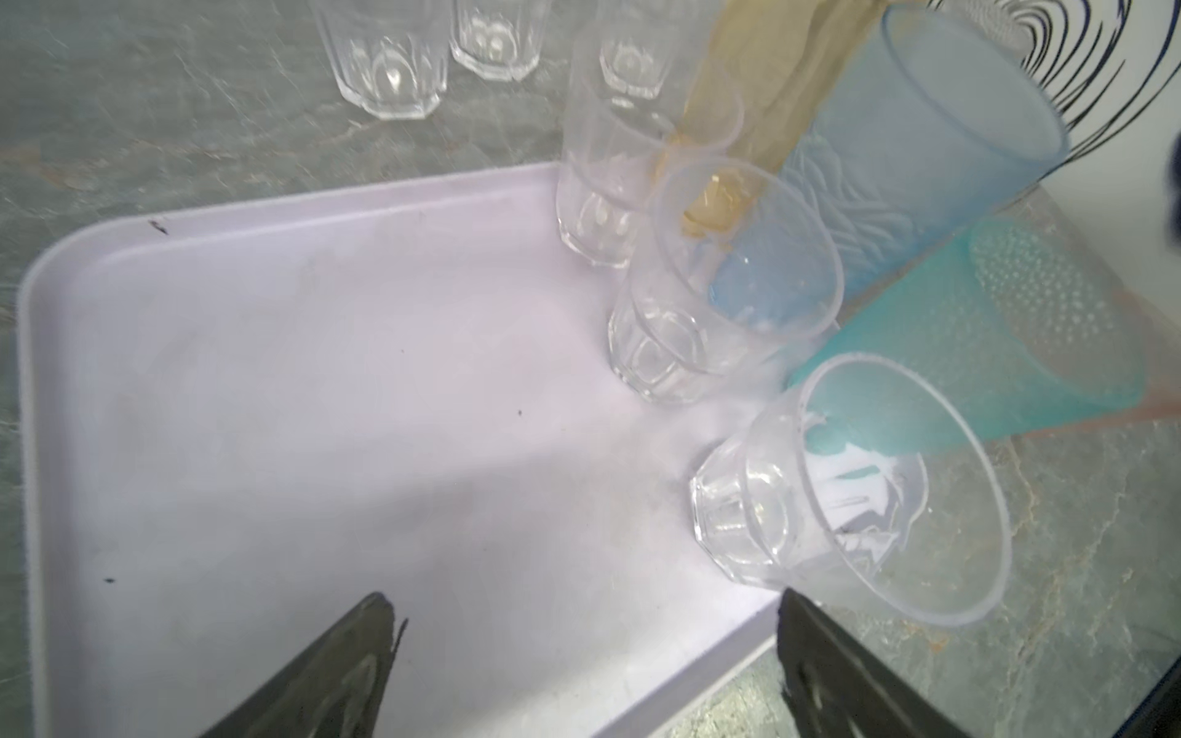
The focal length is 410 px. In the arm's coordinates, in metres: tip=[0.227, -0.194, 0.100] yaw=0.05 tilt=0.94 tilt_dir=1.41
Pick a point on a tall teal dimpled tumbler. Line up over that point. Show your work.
Tall teal dimpled tumbler: pixel (998, 318)
Going straight down, the gripper lands at: (522, 601)
Gap right in the picture ≈ 0.139 m
Gap up in the picture ≈ 0.080 m
Picture right, in the arm's axes = (cos(yaw), sin(yaw)) = (cos(0.05), sin(0.05)) = (0.999, 0.050)
Picture up, in the arm's axes = (-sin(yaw), cos(yaw)) = (-0.050, 0.999)
Move = gap right × picture right + gap up × picture up = 0.139 × (0.999, 0.050) + 0.080 × (-0.050, 0.999) = (0.135, 0.087) m
Target = tip + move = (0.227, -0.194) + (0.135, 0.087) = (0.362, -0.107) m
Distance to move = √(0.135² + 0.087²) = 0.161 m
Lined up to begin with (within 0.02 m)? 0.161 ≥ 0.02, so no
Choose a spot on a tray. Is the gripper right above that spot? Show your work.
Tray: pixel (326, 406)
Going straight down, the gripper lands at: (522, 601)
Gap right in the picture ≈ -0.091 m
Gap up in the picture ≈ 0.074 m
Picture right, in the arm's axes = (cos(yaw), sin(yaw)) = (cos(0.05), sin(0.05)) = (0.999, 0.050)
Picture up, in the arm's axes = (-sin(yaw), cos(yaw)) = (-0.050, 0.999)
Move = gap right × picture right + gap up × picture up = -0.091 × (0.999, 0.050) + 0.074 × (-0.050, 0.999) = (-0.095, 0.069) m
Target = tip + move = (0.227, -0.194) + (-0.095, 0.069) = (0.132, -0.125) m
Distance to move = √((-0.095)² + 0.069²) = 0.117 m
Lined up (within 0.02 m)? 0.117 ≥ 0.02, so no
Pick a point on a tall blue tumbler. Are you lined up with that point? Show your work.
Tall blue tumbler: pixel (937, 131)
Going straight down, the gripper lands at: (522, 601)
Gap right in the picture ≈ 0.112 m
Gap up in the picture ≈ 0.135 m
Picture right, in the arm's axes = (cos(yaw), sin(yaw)) = (cos(0.05), sin(0.05)) = (0.999, 0.050)
Picture up, in the arm's axes = (-sin(yaw), cos(yaw)) = (-0.050, 0.999)
Move = gap right × picture right + gap up × picture up = 0.112 × (0.999, 0.050) + 0.135 × (-0.050, 0.999) = (0.105, 0.140) m
Target = tip + move = (0.227, -0.194) + (0.105, 0.140) = (0.332, -0.054) m
Distance to move = √(0.105² + 0.140²) = 0.175 m
Lined up (within 0.02 m)? 0.175 ≥ 0.02, so no
